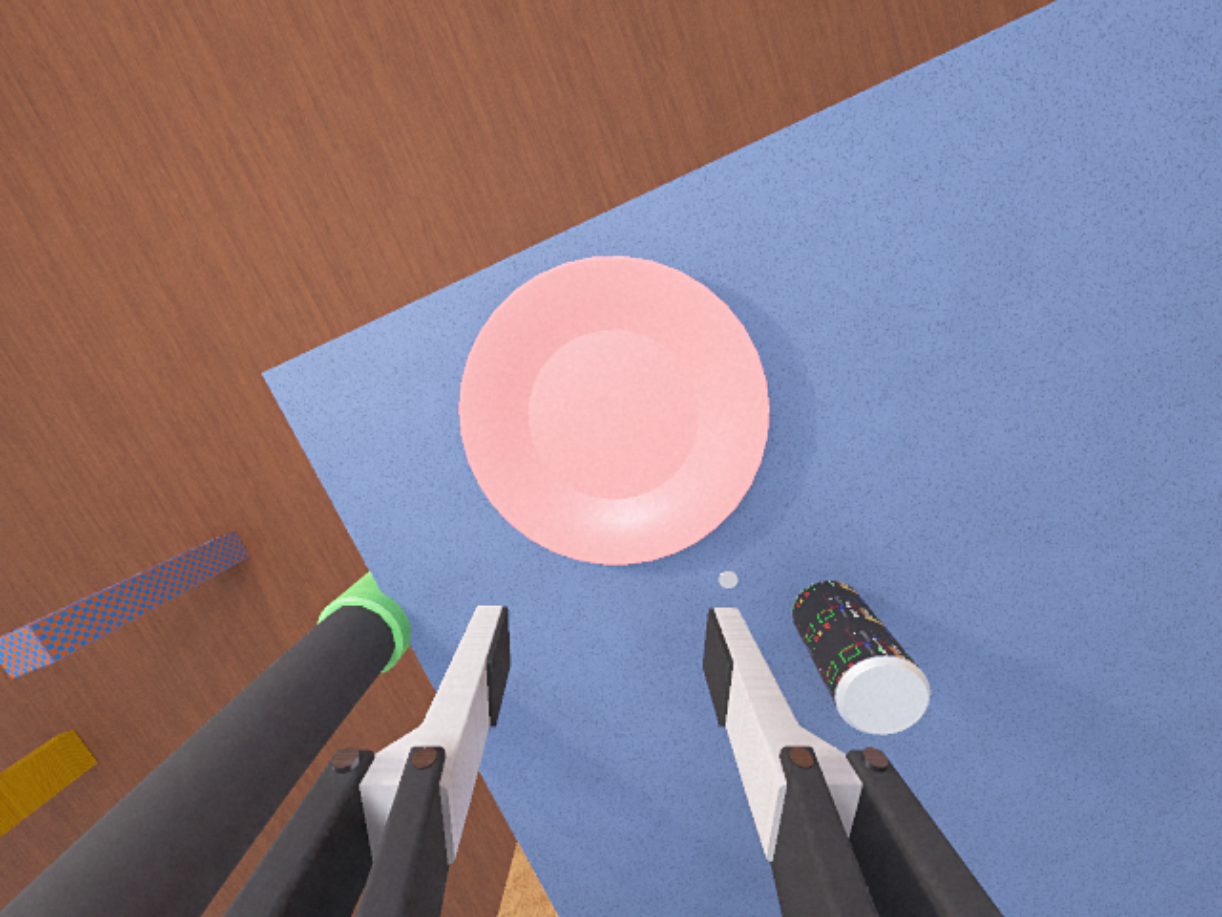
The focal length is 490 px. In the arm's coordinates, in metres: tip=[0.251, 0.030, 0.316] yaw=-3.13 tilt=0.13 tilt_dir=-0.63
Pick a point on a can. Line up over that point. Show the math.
Can: pixel (860, 660)
Spot straight below the gripper: (634, 442)
Error right in the picture ≈ 0.172 m
Error up in the picture ≈ -0.130 m
Picture right, in the arm's axes = (cos(yaw), sin(yaw)) = (cos(-3.13), sin(-3.13)) = (-1.000, -0.012)
Picture up, in the arm's axes = (-sin(yaw), cos(yaw)) = (0.012, -1.000)
Move = error right × picture right + error up × picture up = 0.172 × (-1.000, -0.012) + (-0.130) × (0.012, -1.000) = (-0.174, 0.128) m
Target = tip + move = (0.251, 0.030) + (-0.174, 0.128) = (0.077, 0.158) m
Distance to move = √((-0.174)² + 0.128²) = 0.216 m
Already lined up (within 0.02 m)? 0.216 ≥ 0.02, so no
